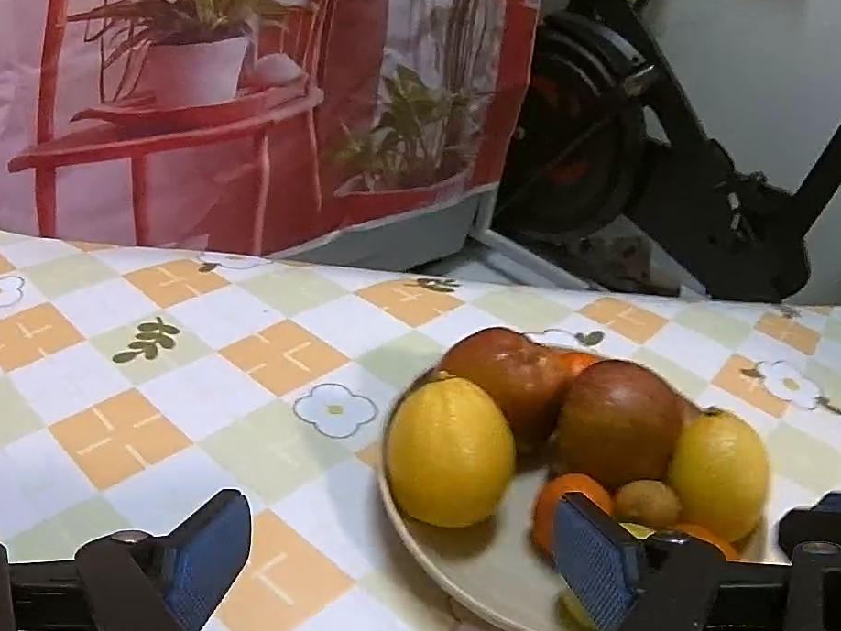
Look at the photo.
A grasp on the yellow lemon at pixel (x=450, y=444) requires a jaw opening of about 6 cm.
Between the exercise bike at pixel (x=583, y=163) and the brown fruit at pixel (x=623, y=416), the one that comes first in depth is the brown fruit.
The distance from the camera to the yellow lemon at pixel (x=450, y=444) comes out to 28 cm.
